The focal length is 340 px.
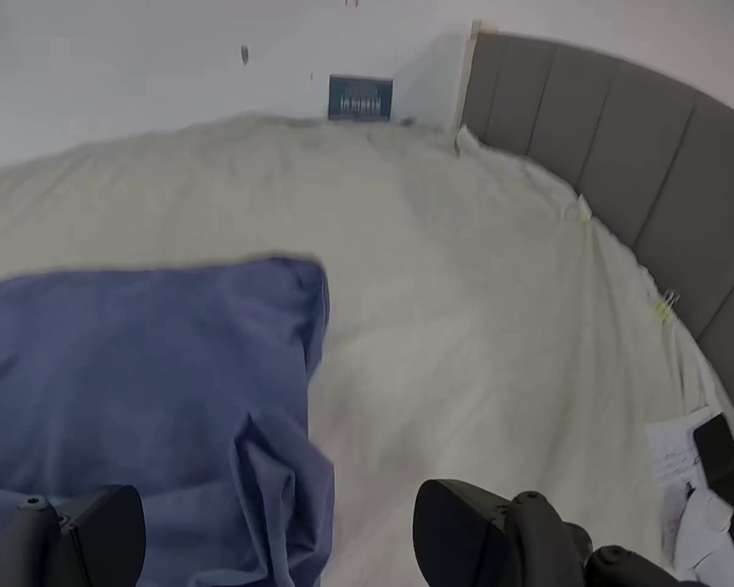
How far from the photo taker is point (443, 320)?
0.284 m

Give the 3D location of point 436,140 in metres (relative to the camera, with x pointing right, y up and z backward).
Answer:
(0.166, 0.335, -0.721)

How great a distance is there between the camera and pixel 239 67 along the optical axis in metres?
0.746

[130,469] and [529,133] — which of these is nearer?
[130,469]

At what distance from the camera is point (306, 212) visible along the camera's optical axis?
38.4cm

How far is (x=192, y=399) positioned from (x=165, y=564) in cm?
9.7

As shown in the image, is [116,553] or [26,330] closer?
[116,553]

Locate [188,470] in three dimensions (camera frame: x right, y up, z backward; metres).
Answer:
(-0.092, -0.096, -0.150)

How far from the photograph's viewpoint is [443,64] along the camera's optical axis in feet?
2.845

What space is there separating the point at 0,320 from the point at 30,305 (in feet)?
0.131

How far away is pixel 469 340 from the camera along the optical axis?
10.73 inches

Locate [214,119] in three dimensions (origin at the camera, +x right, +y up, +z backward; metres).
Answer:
(-0.385, 0.491, -0.807)

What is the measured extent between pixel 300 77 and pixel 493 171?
0.576 meters

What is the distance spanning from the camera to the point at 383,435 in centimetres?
20.5

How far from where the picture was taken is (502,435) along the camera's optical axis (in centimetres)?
21.6

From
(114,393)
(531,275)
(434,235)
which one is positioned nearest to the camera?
(114,393)

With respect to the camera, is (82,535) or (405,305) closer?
(82,535)

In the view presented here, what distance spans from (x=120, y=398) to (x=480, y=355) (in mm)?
258

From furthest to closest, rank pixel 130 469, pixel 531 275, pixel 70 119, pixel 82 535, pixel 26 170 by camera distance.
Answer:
pixel 70 119 → pixel 26 170 → pixel 531 275 → pixel 130 469 → pixel 82 535

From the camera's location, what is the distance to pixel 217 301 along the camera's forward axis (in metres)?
0.223

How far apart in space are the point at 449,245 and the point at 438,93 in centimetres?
78.3

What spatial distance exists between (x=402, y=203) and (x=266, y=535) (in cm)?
38.9

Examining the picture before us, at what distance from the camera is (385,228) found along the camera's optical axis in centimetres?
37.7
